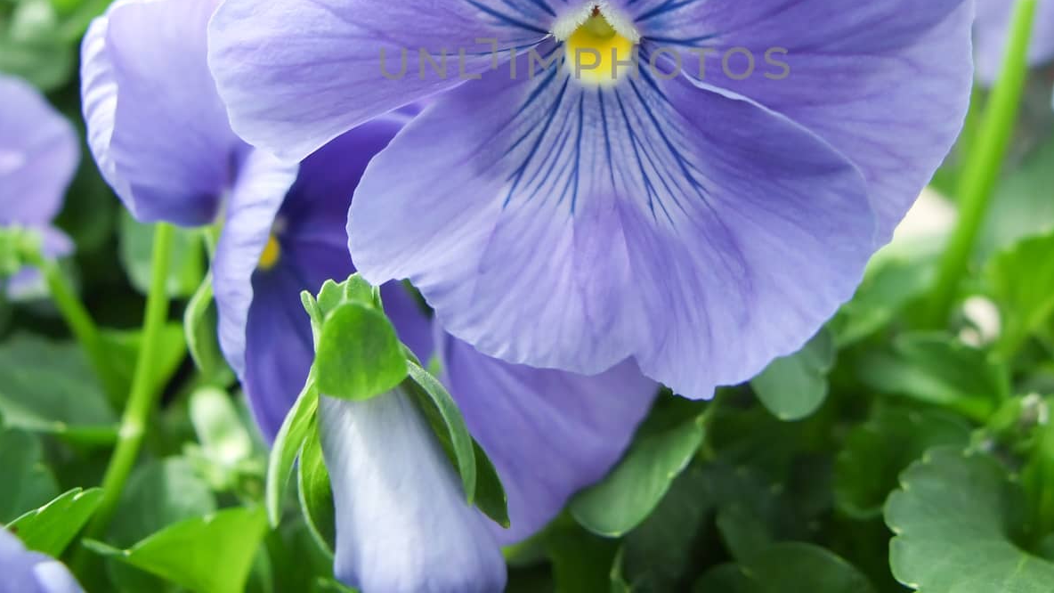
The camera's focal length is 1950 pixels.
### What is the distance between the camera and the curved green stem near (1001, 115)? Tell me briefly.
Depth: 201 millimetres.

### Camera-to-pale lavender petal near (614, 227) range? Tell me briefly.
It's roughly 149 millimetres from the lens.

### Tell me how far into the scene the purple pansy flower near (308, 251) sits, measured from the camera. Tell me briefly.
171 millimetres, roughly.

### What is the real-world size of the pale lavender petal near (614, 227) at its longest? Tell me briefly.
Somewhere around 39 millimetres.

### Check the length of the purple pansy flower near (308, 251). Tell me briefly.
Approximately 55 millimetres.

